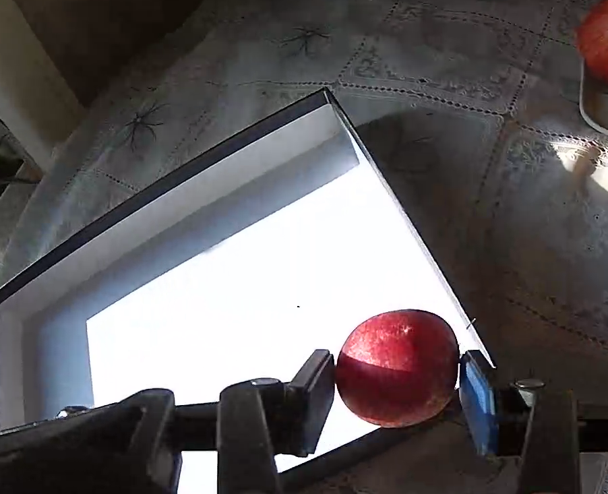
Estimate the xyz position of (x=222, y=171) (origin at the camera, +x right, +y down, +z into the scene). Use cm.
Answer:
(-5.6, -5.0, 33.5)

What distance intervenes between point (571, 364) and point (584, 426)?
0.609 ft

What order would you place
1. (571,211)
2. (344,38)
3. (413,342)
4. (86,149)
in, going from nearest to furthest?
(413,342) → (571,211) → (344,38) → (86,149)

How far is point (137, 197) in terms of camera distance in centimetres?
32.9

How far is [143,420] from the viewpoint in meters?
0.082

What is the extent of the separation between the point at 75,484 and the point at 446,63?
1.154ft

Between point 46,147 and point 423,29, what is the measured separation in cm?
41.1

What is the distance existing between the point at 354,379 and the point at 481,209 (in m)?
0.191

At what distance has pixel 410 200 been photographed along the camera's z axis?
0.986ft

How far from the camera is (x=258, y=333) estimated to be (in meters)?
0.288

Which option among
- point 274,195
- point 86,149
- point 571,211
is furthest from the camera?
point 86,149

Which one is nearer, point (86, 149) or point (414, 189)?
point (414, 189)

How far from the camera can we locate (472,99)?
0.316 metres

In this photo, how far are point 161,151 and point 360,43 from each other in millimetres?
191

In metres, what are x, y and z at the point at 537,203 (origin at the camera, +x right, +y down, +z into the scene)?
(0.138, -0.026, 0.276)

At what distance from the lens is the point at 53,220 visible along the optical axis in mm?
427

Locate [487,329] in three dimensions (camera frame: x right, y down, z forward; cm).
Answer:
(9.6, 4.4, 25.1)

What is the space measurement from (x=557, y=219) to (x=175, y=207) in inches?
9.87

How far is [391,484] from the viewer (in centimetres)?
21.9

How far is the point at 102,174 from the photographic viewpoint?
427 mm

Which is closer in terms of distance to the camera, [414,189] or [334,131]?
[414,189]

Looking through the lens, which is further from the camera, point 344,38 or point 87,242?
point 344,38

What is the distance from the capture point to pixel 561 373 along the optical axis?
0.236 metres
